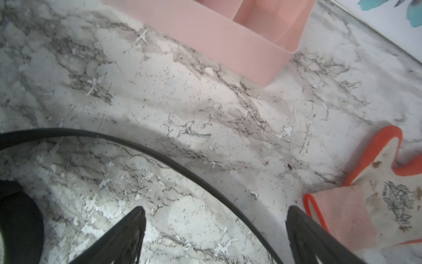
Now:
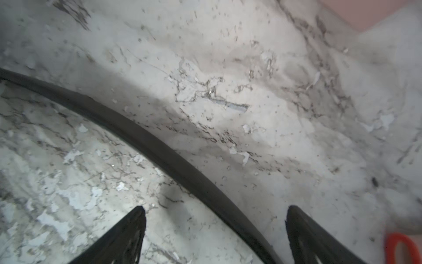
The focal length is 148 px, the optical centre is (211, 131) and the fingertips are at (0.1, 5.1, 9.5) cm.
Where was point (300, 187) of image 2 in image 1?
[248, 177]
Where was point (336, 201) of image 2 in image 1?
[271, 182]
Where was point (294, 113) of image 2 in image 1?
[237, 134]
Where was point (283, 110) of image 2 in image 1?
[230, 134]
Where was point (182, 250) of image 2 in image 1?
[181, 232]
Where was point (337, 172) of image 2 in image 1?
[267, 164]
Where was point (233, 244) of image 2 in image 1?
[213, 222]
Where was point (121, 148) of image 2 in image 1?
[136, 172]
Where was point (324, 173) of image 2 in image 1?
[260, 166]
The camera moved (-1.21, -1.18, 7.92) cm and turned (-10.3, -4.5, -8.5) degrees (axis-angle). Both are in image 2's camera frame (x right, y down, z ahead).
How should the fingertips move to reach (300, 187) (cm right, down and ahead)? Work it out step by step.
Same point in image 1: (248, 177)
Lens distortion: small
With the camera's turn undone = (248, 177) rotated by (10.3, 4.5, 8.5) degrees = (254, 155)
Disparity in x = 254 − 300 = -46 px
Pixels from centre = 254 − 211 = 43 px
Depth = (focal length × move right − pixels from centre × move ahead) ÷ disparity = (148 × (-1.21) − 43 × 7.92) ÷ (-46) = (-179.08 − 340.56) ÷ (-46) = -519.64 ÷ (-46) = 11.3 cm
Right of the camera ≈ 6.8 cm
Down from the camera ≈ 4.0 cm
Offset = (right, down, depth) − fingertips = (6.8, 4.0, 11.3) − (0.1, 5.1, 9.5) = (6.7, -1.1, 1.8) cm
Is that point where the fingertips would close? no
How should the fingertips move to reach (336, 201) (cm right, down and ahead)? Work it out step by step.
Same point in image 1: (271, 182)
Lens distortion: small
With the camera's turn undone = (271, 182) rotated by (10.3, 4.5, 8.5) degrees = (275, 164)
Disparity in x = 275 − 336 = -61 px
Pixels from centre = 275 − 211 = 64 px
Depth = (focal length × move right − pixels from centre × move ahead) ÷ disparity = (148 × (-1.21) − 64 × 7.92) ÷ (-61) = (-179.08 − 506.88) ÷ (-61) = -685.96 ÷ (-61) = 11.2 cm
Right of the camera ≈ 9.5 cm
Down from the camera ≈ 5.0 cm
Offset = (right, down, depth) − fingertips = (9.5, 5.0, 11.2) − (0.1, 5.1, 9.5) = (9.4, -0.1, 1.7) cm
Is that point where the fingertips would close? no
